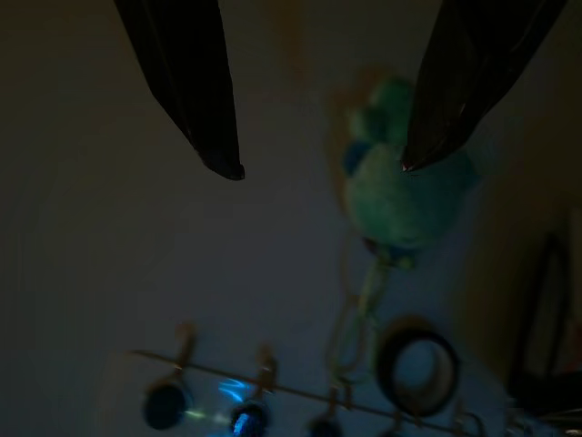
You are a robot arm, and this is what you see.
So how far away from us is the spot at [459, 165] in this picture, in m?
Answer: 0.199 meters
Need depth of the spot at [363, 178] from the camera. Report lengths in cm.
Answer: 18.7 centimeters
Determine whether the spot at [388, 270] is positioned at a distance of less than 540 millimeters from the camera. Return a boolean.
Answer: true
